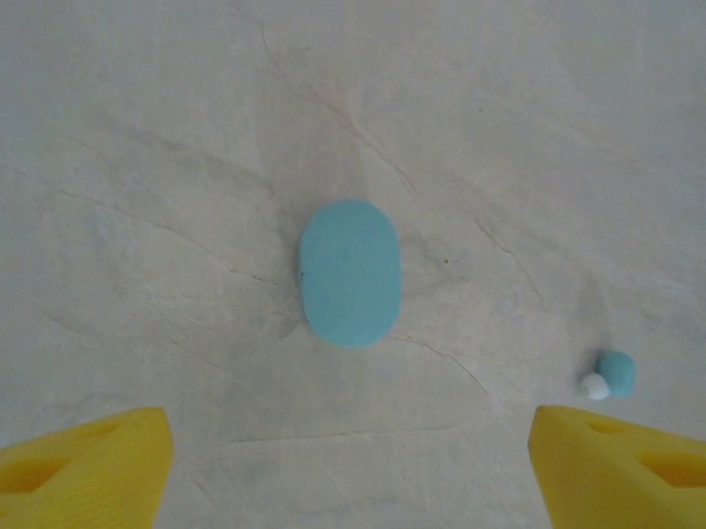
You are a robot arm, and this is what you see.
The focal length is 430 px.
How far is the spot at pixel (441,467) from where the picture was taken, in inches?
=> 7.8 in.
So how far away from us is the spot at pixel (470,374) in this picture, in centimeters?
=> 20.3 cm.
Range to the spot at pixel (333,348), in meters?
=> 0.192 m.
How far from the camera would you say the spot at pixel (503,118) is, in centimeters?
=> 21.8 cm.
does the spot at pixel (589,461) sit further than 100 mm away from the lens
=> No.
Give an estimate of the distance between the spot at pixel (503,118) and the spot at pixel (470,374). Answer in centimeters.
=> 12.8 cm.
